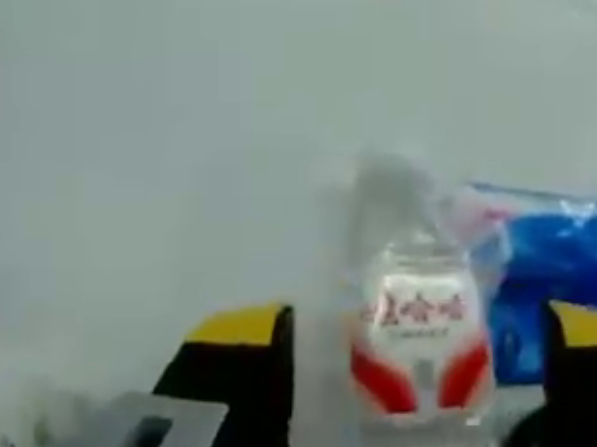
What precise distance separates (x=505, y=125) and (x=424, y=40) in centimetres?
8.2

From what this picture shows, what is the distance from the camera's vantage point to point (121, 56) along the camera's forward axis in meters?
0.224

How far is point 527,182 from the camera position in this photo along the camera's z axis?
215 millimetres

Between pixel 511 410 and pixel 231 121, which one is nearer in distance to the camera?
pixel 511 410

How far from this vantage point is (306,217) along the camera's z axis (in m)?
0.196

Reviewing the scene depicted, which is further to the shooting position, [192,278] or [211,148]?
[211,148]

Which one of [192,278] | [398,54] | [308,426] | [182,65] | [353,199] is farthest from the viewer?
[398,54]

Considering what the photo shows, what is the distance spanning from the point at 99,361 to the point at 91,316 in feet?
0.065

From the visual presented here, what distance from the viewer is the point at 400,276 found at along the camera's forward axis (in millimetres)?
136

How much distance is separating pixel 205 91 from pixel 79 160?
0.262 ft

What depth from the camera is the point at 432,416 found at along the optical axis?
11.3 centimetres

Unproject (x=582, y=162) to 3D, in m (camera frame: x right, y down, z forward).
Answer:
(0.183, -0.034, 0.225)

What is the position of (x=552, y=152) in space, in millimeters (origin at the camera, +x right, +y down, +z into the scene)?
(159, -41, 226)

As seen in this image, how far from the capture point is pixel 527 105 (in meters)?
0.241

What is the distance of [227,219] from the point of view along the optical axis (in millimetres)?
192

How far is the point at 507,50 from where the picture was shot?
26.4 cm

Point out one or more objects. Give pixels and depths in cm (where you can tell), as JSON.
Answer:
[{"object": "white round table", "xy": [261, 24], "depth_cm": 24.5}, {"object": "clear plastic bottle", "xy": [418, 359]}]
